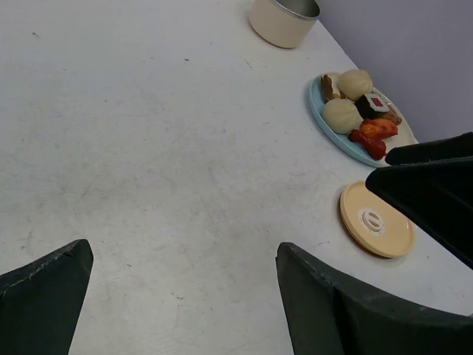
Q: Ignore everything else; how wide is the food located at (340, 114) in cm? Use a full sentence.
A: The width of the food located at (340, 114) is 5.1 centimetres.
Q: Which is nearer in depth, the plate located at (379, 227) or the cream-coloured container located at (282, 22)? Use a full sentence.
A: In the depth comparison of the plate located at (379, 227) and the cream-coloured container located at (282, 22), the closer one is the plate.
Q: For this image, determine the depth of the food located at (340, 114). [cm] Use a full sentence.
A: The camera is separated from the food located at (340, 114) by 51.1 centimetres.
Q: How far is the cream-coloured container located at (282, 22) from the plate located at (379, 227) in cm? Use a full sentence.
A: A straight line from the cream-coloured container located at (282, 22) to the plate located at (379, 227) would be 37.6 centimetres long.
